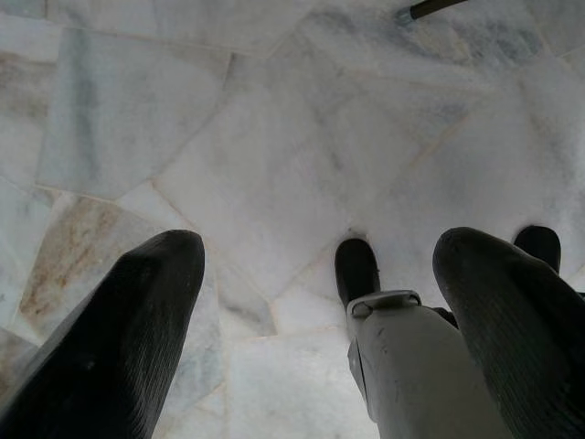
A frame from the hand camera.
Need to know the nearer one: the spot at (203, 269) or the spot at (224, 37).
The spot at (203, 269).

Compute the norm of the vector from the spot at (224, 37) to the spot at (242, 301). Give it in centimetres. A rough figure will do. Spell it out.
Forty-eight centimetres.

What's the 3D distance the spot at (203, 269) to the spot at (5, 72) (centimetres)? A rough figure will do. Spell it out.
Eighty-nine centimetres.

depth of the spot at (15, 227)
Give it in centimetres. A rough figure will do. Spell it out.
Seventy-three centimetres.

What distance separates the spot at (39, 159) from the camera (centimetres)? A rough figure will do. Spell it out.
Seventy-two centimetres.

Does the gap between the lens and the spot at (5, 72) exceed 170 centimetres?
No.

